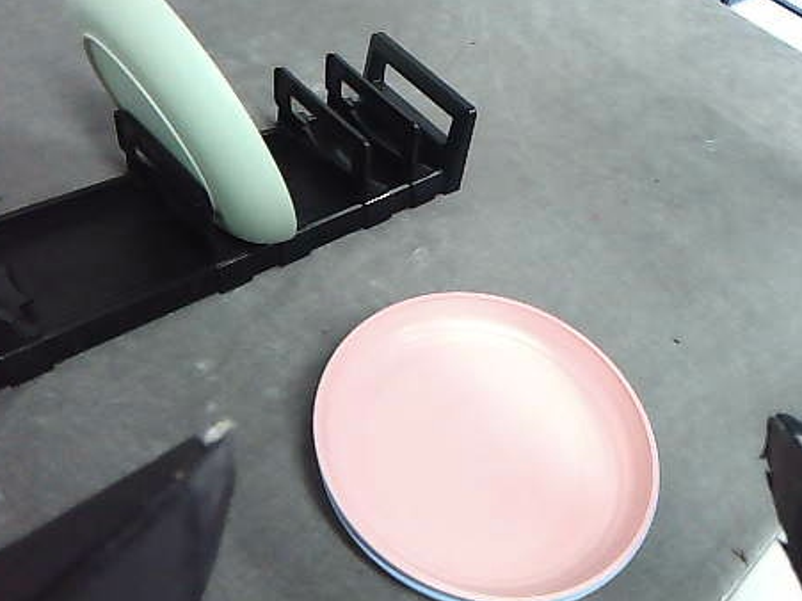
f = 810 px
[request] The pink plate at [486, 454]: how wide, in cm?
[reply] 19.9 cm.
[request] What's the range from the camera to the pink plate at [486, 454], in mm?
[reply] 481 mm.
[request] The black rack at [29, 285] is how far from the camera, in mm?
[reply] 495 mm.
